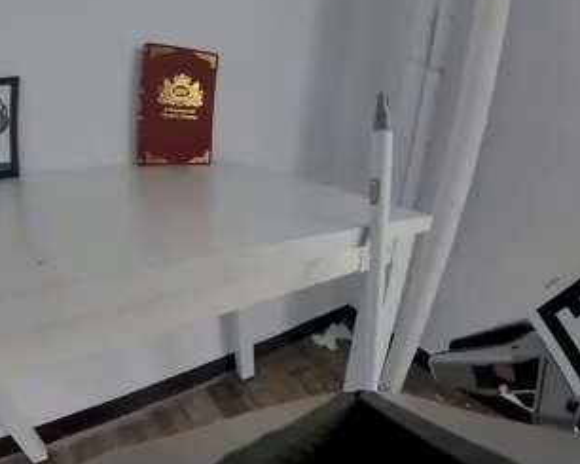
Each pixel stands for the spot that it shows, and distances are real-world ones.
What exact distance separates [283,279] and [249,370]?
33.29 inches

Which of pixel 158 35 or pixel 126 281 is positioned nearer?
pixel 126 281

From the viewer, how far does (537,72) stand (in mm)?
560

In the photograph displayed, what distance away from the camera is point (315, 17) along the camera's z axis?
78.4cm

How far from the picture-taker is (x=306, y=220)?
0.305 metres

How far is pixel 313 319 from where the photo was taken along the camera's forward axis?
120.2 centimetres

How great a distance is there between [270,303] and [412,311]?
0.503m

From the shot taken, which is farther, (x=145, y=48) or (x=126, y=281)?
(x=145, y=48)

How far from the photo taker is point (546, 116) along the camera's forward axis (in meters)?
0.564

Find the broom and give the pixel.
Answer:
[378,233]

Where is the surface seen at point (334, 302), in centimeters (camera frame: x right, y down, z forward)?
(19.6, 31.9, 126.0)

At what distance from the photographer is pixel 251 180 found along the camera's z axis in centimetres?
52.6

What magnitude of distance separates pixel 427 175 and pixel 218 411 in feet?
3.204

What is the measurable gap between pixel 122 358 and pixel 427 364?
106.7cm

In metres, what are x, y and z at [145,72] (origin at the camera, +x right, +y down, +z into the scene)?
(-0.324, -0.343, 0.572)

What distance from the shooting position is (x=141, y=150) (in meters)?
0.627

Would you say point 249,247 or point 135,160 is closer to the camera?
point 249,247

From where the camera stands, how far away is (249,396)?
91.1 cm
